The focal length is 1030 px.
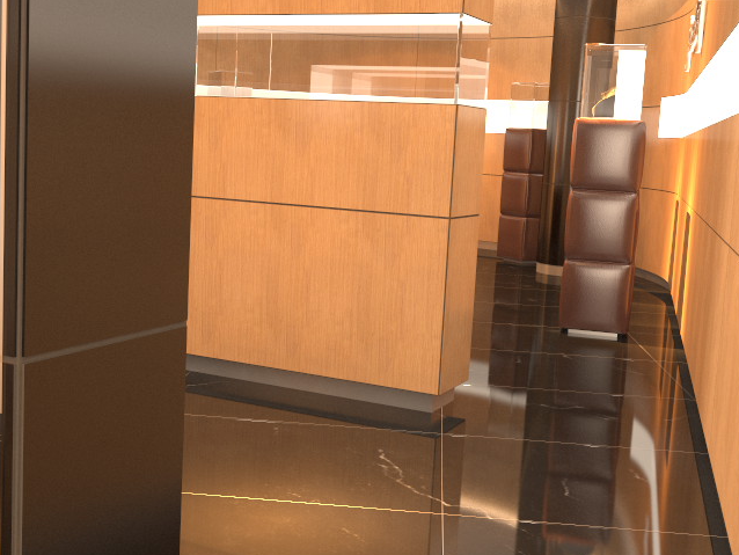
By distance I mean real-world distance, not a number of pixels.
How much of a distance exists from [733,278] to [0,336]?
2.93m

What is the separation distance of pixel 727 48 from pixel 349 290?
7.07ft

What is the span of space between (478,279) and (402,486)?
6195 mm

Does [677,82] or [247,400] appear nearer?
[247,400]

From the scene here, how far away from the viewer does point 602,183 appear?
23.1 feet

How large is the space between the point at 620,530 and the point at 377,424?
1.40 metres

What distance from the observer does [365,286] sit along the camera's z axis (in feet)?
16.1

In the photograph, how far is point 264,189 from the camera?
5.11 metres

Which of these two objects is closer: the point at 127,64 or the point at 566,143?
the point at 127,64

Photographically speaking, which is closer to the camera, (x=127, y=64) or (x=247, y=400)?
(x=127, y=64)

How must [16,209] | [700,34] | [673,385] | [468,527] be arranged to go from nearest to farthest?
[16,209] < [468,527] < [673,385] < [700,34]

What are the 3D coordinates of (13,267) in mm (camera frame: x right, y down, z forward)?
(-491, -14, 1404)

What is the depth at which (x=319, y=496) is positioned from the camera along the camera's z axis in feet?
12.0

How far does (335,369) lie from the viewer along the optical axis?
5.03 m

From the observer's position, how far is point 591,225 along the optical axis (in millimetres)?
7091

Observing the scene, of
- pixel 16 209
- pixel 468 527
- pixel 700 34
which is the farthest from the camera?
pixel 700 34

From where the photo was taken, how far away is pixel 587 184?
7.08 metres

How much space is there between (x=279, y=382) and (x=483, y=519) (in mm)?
1927

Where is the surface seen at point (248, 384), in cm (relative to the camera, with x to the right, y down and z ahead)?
(-62, 55, 525)

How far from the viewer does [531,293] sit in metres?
9.15

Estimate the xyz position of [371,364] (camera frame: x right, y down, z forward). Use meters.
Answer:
(0.01, 0.42, 4.95)

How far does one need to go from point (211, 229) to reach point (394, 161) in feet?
3.55

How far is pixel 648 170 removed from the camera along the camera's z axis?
10606 mm
